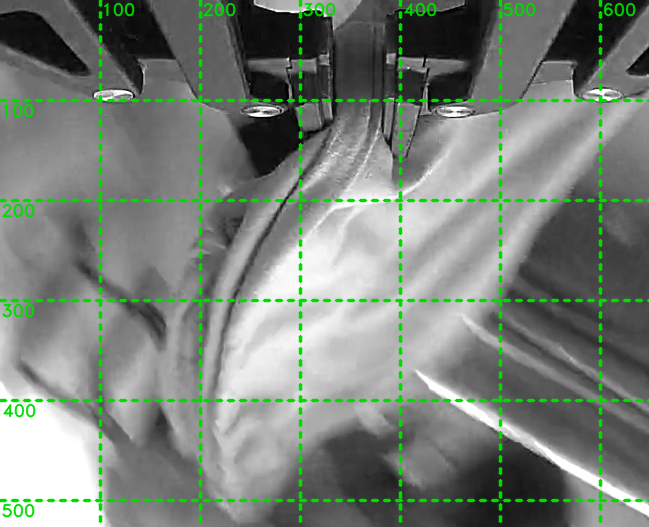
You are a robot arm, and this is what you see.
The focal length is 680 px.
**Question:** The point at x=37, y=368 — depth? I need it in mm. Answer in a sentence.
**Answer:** The camera is separated from the point at x=37, y=368 by 1103 millimeters.

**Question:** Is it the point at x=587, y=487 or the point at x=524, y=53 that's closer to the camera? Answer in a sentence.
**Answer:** Looking at the point at x=587, y=487 and the point at x=524, y=53, what sits nearer the lens is the point at x=524, y=53.

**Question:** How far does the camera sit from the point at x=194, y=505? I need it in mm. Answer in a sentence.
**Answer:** Looking through the camera, the point at x=194, y=505 is about 669 millimeters away.

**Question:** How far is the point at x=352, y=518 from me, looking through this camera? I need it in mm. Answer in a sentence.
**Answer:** The camera sees the point at x=352, y=518 at a depth of 793 millimeters.

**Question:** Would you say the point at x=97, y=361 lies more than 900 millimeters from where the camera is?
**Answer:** yes

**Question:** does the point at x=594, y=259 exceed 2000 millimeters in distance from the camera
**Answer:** no

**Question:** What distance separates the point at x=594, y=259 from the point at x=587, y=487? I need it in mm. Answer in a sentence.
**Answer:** Taking depth into account, the point at x=594, y=259 and the point at x=587, y=487 are 485 millimeters apart.

